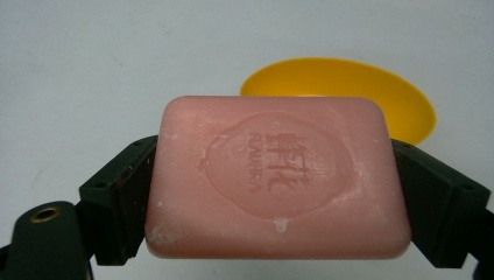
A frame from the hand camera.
- Width across the pink soap at pixel (x=275, y=184), please.
- 0.047 m
- Tell me which of the pink soap at pixel (x=275, y=184) and the yellow bowl at pixel (x=308, y=76) is more distant from the lens.
- That would be the yellow bowl.
- So how long's the pink soap at pixel (x=275, y=184)?
- Estimated 0.072 m.
- How far is the pink soap at pixel (x=275, y=184) away from the yellow bowl at pixel (x=308, y=76)?
- Approximately 0.145 m.
